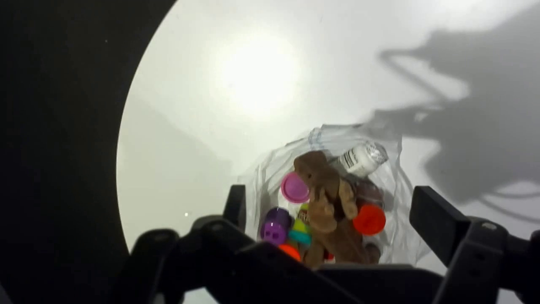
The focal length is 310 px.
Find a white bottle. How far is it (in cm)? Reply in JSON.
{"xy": [360, 161], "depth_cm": 44.2}
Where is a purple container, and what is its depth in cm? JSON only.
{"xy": [278, 221], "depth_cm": 50.8}
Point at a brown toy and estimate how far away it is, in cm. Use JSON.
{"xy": [319, 175], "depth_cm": 44.4}
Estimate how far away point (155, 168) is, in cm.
58.8
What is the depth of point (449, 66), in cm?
45.0
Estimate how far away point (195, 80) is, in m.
0.528
